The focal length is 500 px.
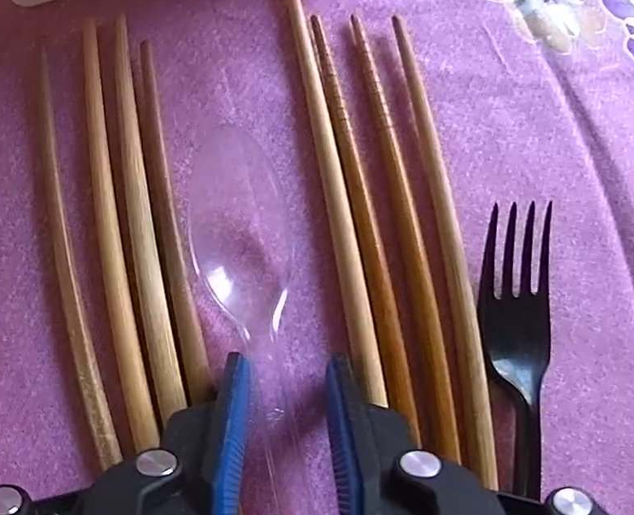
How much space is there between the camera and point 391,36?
0.503 feet

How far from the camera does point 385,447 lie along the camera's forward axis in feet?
0.283

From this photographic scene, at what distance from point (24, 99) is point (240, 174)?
76 mm

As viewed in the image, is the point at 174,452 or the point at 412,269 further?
the point at 412,269

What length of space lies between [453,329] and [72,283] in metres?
0.107

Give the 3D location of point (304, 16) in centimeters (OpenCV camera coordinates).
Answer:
(-0.3, -7.9, 15.0)

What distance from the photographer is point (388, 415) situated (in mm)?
95

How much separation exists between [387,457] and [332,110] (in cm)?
10.0

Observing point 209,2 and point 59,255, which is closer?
point 59,255

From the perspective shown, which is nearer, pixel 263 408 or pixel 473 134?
pixel 263 408

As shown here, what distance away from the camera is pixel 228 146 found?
0.456 feet

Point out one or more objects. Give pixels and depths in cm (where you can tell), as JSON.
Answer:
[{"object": "black plastic fork", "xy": [518, 309], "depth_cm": 14.1}, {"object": "clear plastic spoon", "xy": [246, 235]}]

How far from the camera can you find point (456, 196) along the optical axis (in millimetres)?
146

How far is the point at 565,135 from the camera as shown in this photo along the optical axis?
15.6 centimetres

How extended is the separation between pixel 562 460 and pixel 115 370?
0.137 meters

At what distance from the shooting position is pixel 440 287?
14.0 centimetres

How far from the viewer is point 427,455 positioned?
81mm

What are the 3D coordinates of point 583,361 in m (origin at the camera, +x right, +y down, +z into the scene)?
(0.086, 0.033, 0.142)
